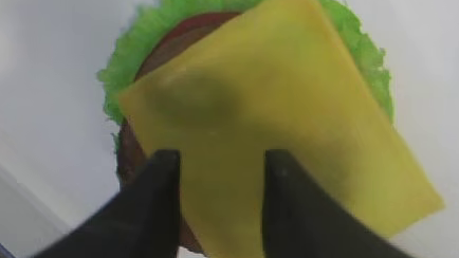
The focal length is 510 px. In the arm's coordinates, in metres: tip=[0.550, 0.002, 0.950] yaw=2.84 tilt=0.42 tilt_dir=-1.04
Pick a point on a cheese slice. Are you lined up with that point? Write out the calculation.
Cheese slice: at (273, 79)
Spot straight below the gripper: (298, 135)
Offset right in the picture ≈ -0.002 m
Offset up in the picture ≈ 0.029 m
Picture right, in the arm's axes = (cos(yaw), sin(yaw)) = (cos(2.84), sin(2.84)) = (-0.955, 0.297)
Picture up, in the arm's axes = (-sin(yaw), cos(yaw)) = (-0.297, -0.955)
Move = offset right · picture right + offset up · picture up = -0.002 · (-0.955, 0.297) + 0.029 · (-0.297, -0.955) = (-0.007, -0.028) m
Target = tip + move = (0.550, 0.002) + (-0.007, -0.028) = (0.543, -0.026) m
Length of the move = √((-0.007)² + (-0.028)²) = 0.029 m
Lined up (within 0.02 m)? 0.029 ≥ 0.02, so no
